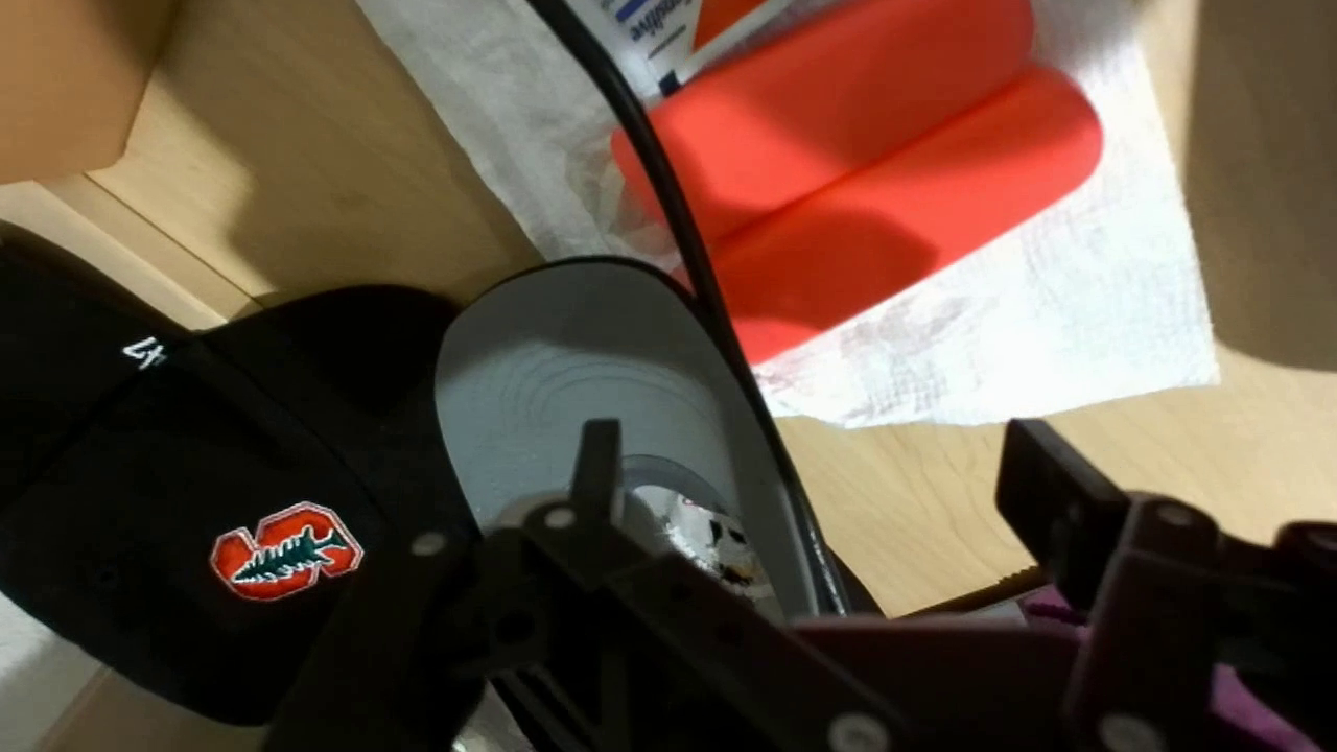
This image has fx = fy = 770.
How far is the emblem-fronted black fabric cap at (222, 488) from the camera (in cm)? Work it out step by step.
Physical span ≈ 15.0 cm
Edges: (190, 708), (247, 319)
Apparent span = √((247 - 190)² + (708 - 319)²) = 393 px
Distance from the camera = focal length × physical span / apparent span = 770 × 15.0 / 393 = 29.4 cm
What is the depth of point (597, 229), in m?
0.246
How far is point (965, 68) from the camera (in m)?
0.180
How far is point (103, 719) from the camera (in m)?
0.395
